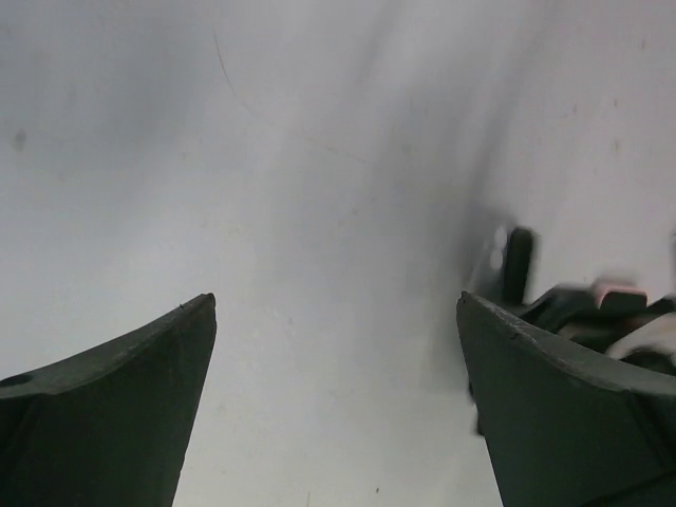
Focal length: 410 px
Seen from the camera, pixel [235, 180] lies at a depth of 230 millimetres.
In the depth comparison of pixel [168, 420] and pixel [386, 489], the closer one is pixel [168, 420].
Weighing pixel [550, 60] against pixel [237, 43] for camera distance, the nearer is pixel [237, 43].
Pixel [67, 292] has a depth from the camera of 211 millimetres.
The image puts pixel [269, 182] at a depth of 238 millimetres.
